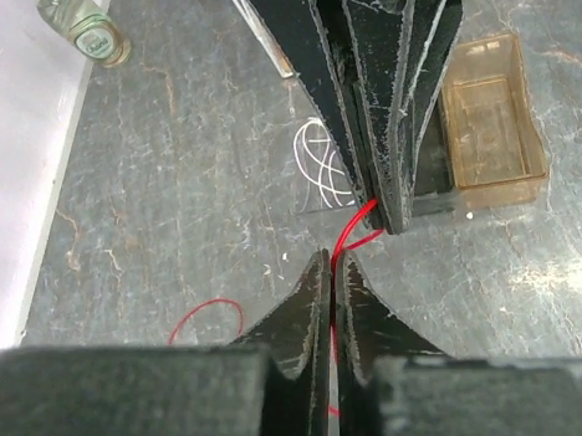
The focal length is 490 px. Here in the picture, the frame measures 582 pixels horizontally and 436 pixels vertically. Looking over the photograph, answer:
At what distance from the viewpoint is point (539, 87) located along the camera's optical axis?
0.497m

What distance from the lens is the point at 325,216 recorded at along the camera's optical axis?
1.786 ft

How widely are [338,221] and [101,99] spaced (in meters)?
0.434

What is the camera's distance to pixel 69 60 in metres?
0.782

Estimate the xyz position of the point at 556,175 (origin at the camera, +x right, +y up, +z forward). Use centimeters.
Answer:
(26.5, 4.2, 46.1)

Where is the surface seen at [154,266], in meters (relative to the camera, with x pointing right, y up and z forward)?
(-0.163, -0.058, 0.611)

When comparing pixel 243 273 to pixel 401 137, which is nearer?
pixel 401 137

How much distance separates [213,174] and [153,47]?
0.257 metres

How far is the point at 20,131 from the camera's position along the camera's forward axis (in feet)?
2.314

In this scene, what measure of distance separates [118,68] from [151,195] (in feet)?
0.779

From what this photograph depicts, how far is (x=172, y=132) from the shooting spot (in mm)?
672

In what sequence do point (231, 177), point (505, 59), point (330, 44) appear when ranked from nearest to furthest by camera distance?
point (330, 44) → point (505, 59) → point (231, 177)

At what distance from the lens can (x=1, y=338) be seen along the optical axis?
66.0 centimetres

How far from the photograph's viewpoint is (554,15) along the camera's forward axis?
51.6 centimetres

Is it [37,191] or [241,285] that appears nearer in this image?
[241,285]

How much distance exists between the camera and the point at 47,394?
0.034 meters

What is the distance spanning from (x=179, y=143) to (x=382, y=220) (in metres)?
0.545

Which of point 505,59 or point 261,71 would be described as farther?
point 261,71

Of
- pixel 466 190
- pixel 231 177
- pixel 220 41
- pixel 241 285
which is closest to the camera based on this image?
pixel 466 190

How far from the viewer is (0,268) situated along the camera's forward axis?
669mm

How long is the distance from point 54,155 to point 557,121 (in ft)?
2.218

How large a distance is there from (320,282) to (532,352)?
1.263 feet

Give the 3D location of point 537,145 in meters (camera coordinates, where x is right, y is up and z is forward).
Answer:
(0.228, 0.067, 0.428)
